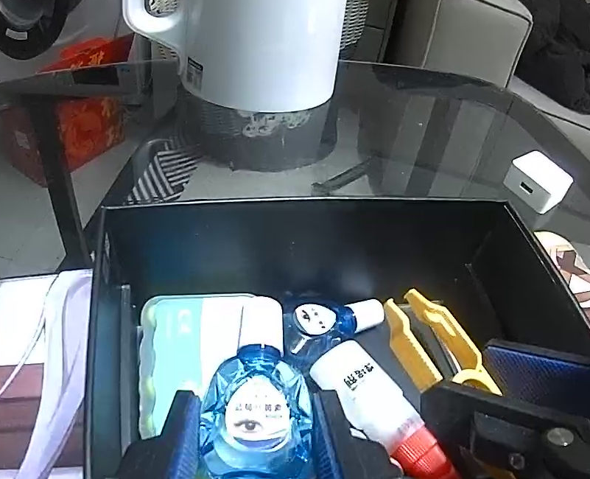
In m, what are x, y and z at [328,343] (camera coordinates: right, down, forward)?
(0.014, 0.043, 0.188)

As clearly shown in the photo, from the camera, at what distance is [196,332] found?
0.558 feet

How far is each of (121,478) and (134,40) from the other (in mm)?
990

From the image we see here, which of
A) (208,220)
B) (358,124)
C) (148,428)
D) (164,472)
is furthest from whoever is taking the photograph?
(358,124)

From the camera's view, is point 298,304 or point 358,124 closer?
point 298,304

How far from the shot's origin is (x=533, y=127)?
1.541ft

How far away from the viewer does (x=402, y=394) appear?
0.178 meters

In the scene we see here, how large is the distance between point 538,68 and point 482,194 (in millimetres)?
682

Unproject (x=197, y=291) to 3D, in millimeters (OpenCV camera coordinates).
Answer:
(-41, 22, 188)

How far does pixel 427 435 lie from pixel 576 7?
123.3 cm

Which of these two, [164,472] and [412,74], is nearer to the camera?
[164,472]

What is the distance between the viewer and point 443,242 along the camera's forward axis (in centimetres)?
20.3

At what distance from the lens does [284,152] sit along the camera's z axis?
332 mm

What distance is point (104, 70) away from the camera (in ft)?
1.342

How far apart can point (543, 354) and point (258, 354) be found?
3.67 inches

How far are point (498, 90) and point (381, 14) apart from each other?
0.668 metres

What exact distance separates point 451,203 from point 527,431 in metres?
0.108

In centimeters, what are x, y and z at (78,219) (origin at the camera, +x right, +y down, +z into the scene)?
(-13.0, -1.4, 25.2)

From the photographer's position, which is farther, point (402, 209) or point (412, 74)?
point (412, 74)

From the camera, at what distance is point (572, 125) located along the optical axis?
0.795 meters

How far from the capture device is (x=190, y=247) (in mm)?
171

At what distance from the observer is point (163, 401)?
14.7cm

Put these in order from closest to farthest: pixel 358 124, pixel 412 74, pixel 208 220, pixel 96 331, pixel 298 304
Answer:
pixel 96 331
pixel 208 220
pixel 298 304
pixel 358 124
pixel 412 74
